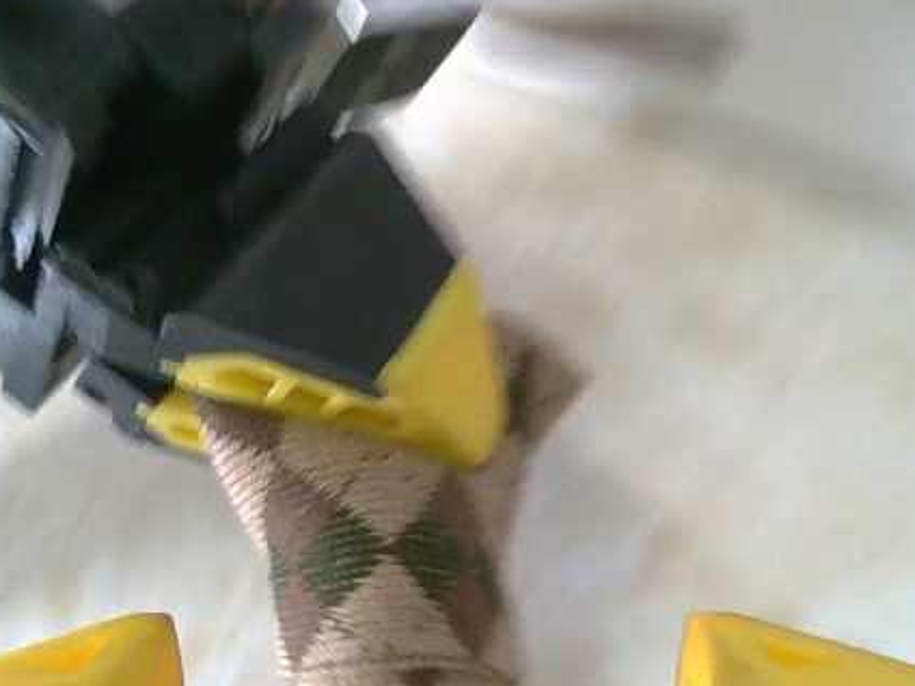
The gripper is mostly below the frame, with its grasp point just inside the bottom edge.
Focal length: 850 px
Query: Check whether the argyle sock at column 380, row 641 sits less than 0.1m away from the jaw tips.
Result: yes
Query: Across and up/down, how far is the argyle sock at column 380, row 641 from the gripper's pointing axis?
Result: left 0.007m, then down 0.031m
